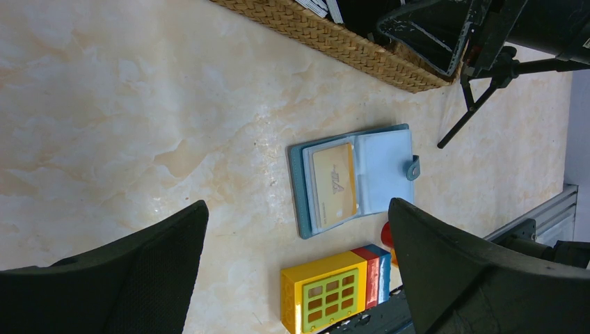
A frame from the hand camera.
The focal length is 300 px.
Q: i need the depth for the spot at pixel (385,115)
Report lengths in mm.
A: Approx. 371 mm.
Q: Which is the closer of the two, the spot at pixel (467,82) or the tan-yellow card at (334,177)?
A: The tan-yellow card at (334,177).
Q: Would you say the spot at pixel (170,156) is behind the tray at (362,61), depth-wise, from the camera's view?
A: No.
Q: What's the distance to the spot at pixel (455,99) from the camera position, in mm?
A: Approx. 435 mm.
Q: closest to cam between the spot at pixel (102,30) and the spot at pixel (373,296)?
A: The spot at pixel (102,30).
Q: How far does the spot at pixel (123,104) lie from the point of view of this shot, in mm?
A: Approx. 232 mm.
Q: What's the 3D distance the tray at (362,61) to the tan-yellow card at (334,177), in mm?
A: Approx. 125 mm.
